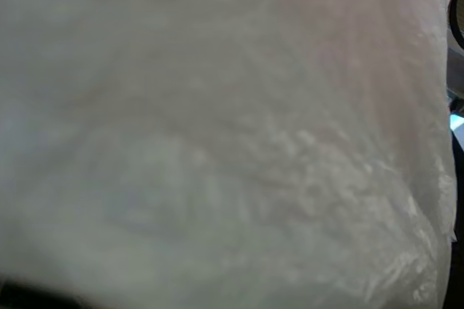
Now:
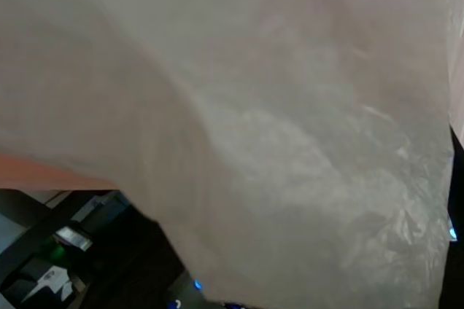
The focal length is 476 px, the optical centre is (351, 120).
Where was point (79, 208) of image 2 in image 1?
hidden
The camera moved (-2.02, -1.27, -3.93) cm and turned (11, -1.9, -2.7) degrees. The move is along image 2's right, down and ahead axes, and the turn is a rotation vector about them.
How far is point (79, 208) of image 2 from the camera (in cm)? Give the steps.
In image 1: hidden, so can't triangulate
Estimated depth: about 50.9 cm
